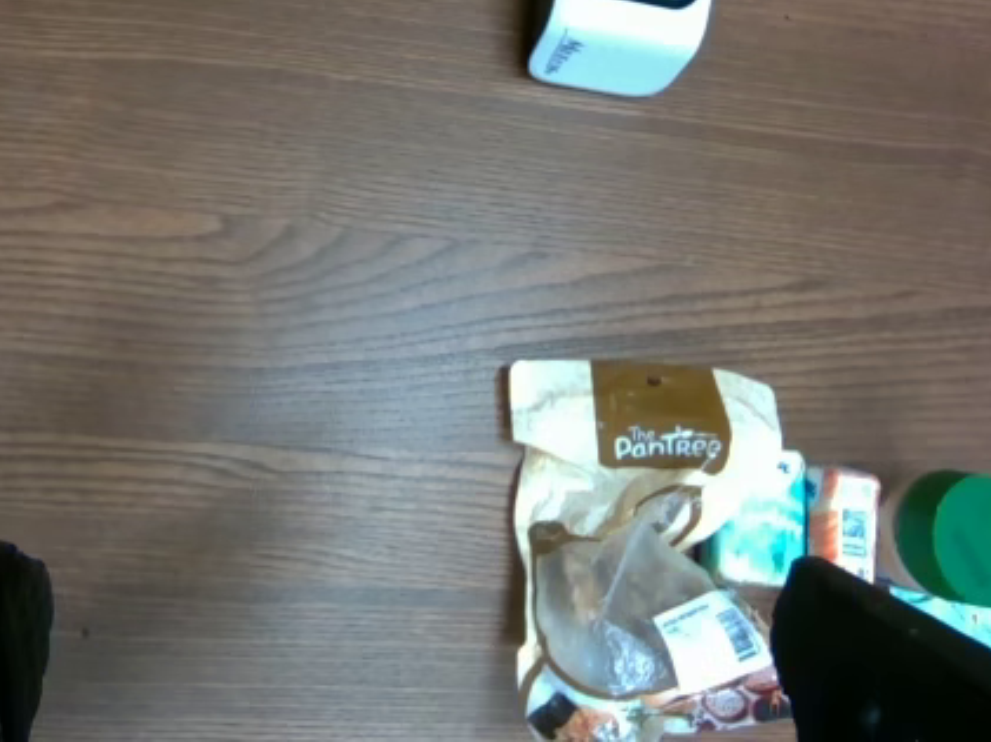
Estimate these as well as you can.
Measured at the fingertips, my distance to the teal packet located at (754, 552) is 39 cm.
To line the gripper up with the green lid, it needs to move 28 cm right.
The forward distance from the fingertips along the approach axis to the green lid is 23 cm.
